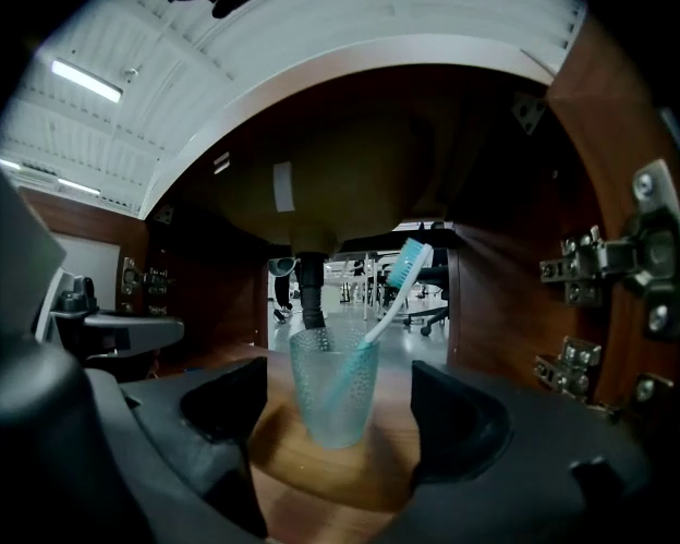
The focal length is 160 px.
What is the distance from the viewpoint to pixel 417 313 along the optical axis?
3.899ft

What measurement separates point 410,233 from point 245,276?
46.8cm

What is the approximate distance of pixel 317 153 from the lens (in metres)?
0.156

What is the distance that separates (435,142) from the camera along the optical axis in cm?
15.9

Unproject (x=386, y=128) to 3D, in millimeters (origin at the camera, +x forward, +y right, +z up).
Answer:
(133, 46, 145)

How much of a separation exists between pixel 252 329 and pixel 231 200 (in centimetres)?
39.0

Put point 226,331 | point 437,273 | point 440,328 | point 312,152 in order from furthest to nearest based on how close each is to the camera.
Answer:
point 440,328, point 437,273, point 226,331, point 312,152

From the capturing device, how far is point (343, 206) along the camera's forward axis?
199 millimetres

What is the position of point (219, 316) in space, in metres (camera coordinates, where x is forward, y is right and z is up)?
(0.357, -0.308, -0.112)

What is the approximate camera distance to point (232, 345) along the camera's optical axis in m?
0.356

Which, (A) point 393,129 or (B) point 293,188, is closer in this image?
(A) point 393,129

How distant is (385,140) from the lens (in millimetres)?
139

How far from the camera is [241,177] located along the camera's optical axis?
0.609 feet

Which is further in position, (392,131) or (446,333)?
(446,333)

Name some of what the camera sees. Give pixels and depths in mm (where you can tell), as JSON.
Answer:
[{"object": "drain pipe", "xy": [308, 289], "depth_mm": 252}, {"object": "teal toothbrush", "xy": [397, 279]}, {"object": "wooden shelf", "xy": [318, 473]}, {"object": "clear teal cup", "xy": [335, 387]}]

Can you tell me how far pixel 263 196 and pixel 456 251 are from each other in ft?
1.239

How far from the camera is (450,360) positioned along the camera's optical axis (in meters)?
0.315

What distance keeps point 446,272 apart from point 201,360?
3.639 feet
